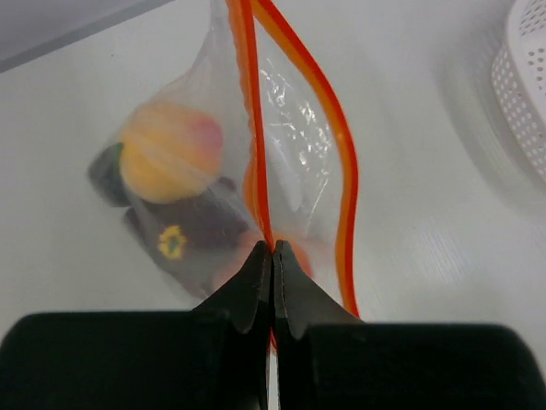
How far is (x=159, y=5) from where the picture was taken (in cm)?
47.7

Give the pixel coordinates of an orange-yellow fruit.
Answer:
(169, 149)

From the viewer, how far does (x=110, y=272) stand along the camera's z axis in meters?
0.409

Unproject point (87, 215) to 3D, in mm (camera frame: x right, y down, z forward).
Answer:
(-222, 12, 425)

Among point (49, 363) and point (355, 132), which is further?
point (355, 132)

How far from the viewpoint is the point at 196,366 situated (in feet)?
0.108

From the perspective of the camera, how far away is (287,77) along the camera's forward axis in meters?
0.441

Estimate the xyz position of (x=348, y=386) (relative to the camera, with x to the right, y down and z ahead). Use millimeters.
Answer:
(6, 15, 30)

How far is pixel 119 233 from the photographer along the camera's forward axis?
418mm

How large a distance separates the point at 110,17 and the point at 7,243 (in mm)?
321

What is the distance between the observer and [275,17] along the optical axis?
46.2 cm

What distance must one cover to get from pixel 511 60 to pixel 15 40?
1.912 feet

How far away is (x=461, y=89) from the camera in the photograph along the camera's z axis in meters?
0.421

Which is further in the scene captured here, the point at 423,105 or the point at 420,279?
the point at 423,105

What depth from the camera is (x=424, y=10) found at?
0.445 m

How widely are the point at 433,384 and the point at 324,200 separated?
1.251 ft

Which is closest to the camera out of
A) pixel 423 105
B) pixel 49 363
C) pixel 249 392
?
pixel 49 363

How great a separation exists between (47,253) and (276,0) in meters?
0.425
